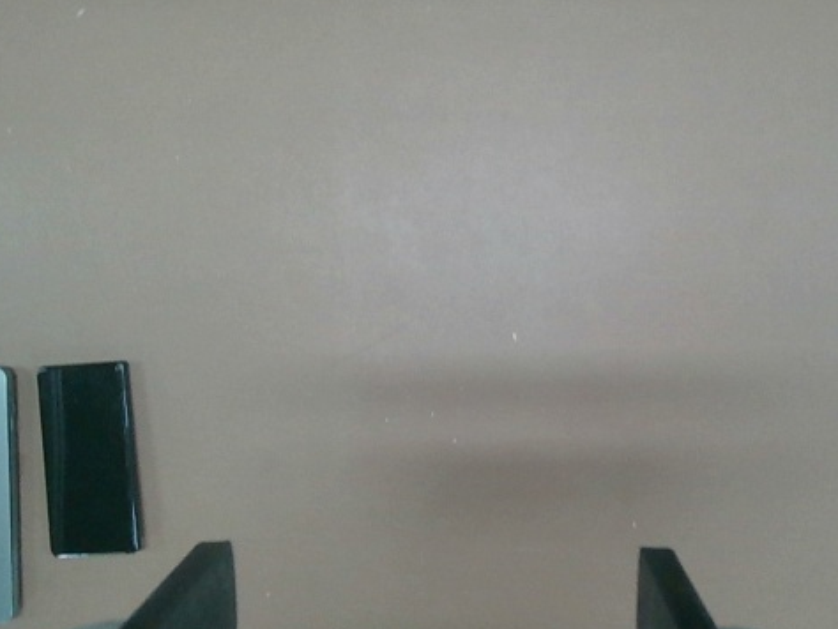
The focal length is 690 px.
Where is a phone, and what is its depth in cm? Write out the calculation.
Position in the image: (92, 458)
Endpoints: (83, 365), (97, 553)
Size in pixels = √((97 − 83)² + (553 − 365)²) = 189 px
True size ≈ 15.6 cm
Depth = focal length × true size / size in pixels = 690 × 15.6 / 189 = 57.0 cm
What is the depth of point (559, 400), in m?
0.549
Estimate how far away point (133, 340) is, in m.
0.554
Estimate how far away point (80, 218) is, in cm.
55.1
